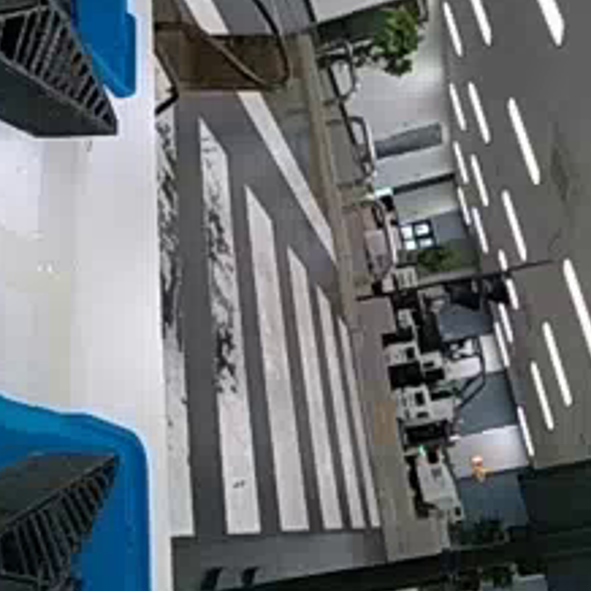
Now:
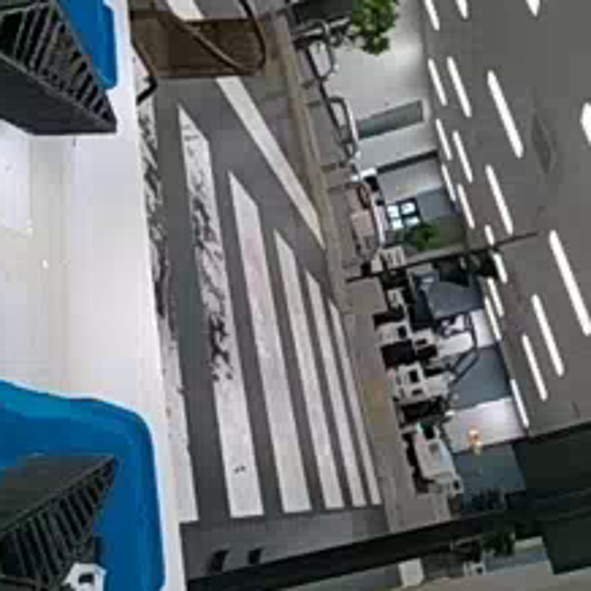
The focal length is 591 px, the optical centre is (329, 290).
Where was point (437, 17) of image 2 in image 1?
[460, 42]
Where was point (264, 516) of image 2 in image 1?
[261, 534]
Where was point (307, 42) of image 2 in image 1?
[330, 60]
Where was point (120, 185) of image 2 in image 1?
[132, 192]
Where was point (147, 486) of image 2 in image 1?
[139, 508]
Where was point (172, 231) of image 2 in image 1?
[185, 242]
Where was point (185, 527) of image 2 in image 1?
[179, 541]
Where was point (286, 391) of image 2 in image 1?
[290, 407]
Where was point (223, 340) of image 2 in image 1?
[230, 352]
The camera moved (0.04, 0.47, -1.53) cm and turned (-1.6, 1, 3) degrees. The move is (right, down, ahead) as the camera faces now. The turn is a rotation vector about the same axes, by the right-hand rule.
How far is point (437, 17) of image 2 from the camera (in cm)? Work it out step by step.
Same point in image 1: (460, 42)
Lens distortion: small
Without the rotation = (460, 42) rotated by (1.6, -1, -3) degrees = (437, 17)
Shift in x = 437 − 437 = 0 px, too small to triangulate
Estimated depth ≈ 637.2 cm
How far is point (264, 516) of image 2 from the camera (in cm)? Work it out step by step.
Same point in image 1: (261, 534)
Lens distortion: small
Without the rotation = (261, 534) rotated by (1.6, -1, -3) degrees = (264, 519)
Shift in y = 519 − 516 = 3 px, too small to triangulate
Estimated depth ≈ 289.3 cm
